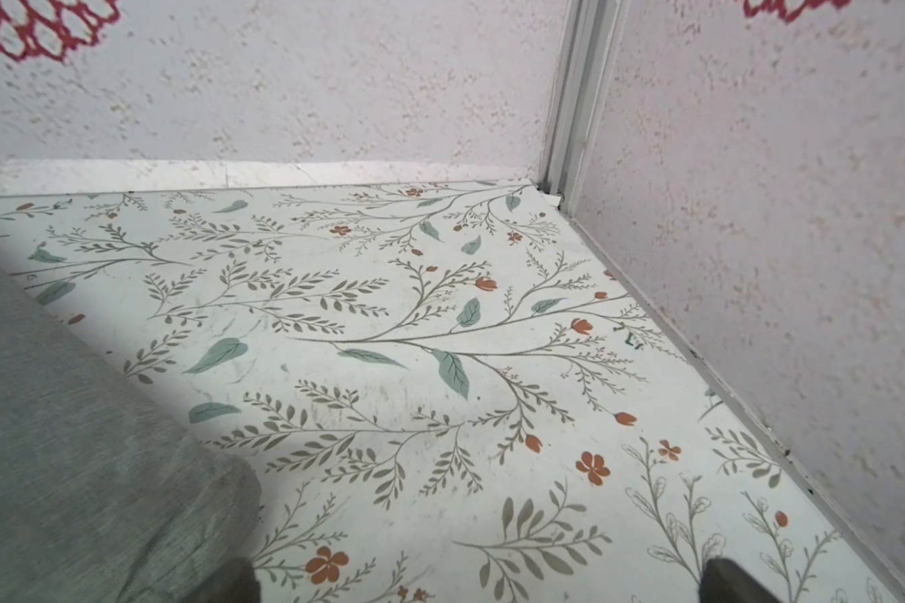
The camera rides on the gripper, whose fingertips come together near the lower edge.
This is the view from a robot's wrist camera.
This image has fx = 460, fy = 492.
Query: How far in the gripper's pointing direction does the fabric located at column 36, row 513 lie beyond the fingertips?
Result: About 0.042 m.
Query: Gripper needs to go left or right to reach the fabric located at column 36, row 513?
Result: Left.
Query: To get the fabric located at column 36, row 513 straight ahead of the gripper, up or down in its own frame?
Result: Down.
